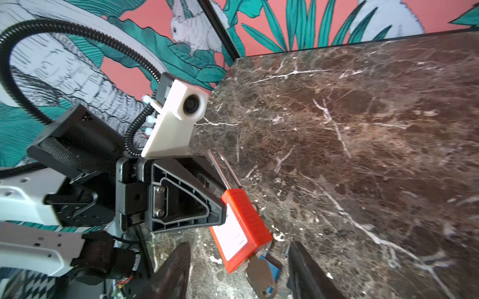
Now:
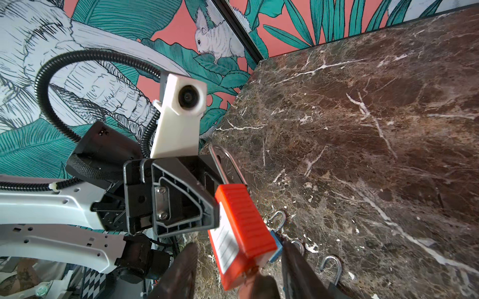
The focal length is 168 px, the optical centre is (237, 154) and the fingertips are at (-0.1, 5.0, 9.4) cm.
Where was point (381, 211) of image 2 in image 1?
[336, 203]
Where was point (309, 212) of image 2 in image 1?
[278, 205]
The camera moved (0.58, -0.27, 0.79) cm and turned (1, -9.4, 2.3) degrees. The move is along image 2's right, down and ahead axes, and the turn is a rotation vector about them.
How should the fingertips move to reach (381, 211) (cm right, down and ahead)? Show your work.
Match in image 1: (336, 203)
Lens distortion: small
Corrected for the turn = (336, 203) rotated by (-1, 9.4, -2.3) degrees = (381, 207)
Disparity in y = 207 - 211 = -4 px, too small to triangulate
Depth ≈ 23.0 cm
Right of the camera ≈ 19.7 cm
Down from the camera ≈ 7.3 cm
From the fingertips = (right, down, depth) - fingertips = (19.7, 7.3, 23.0) - (-0.1, 5.0, 9.4) = (19.8, 2.3, 13.6) cm
Would the fingertips close on that exact spot? no
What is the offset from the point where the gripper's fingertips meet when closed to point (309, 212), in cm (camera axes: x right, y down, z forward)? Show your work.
Match in image 1: (278, 205)
Lens distortion: small
Corrected for the turn = (278, 205) rotated by (-1, 9.4, -2.3) degrees = (311, 209)
Disparity in y = 209 - 212 = -3 px, too small to triangulate
Depth ≈ 29.2 cm
Right of the camera ≈ 12.6 cm
Down from the camera ≈ 9.4 cm
From the fingertips = (right, down, depth) - fingertips = (12.6, 9.4, 29.2) - (-0.1, 5.0, 9.4) = (12.7, 4.4, 19.8) cm
Would the fingertips close on that exact spot? no
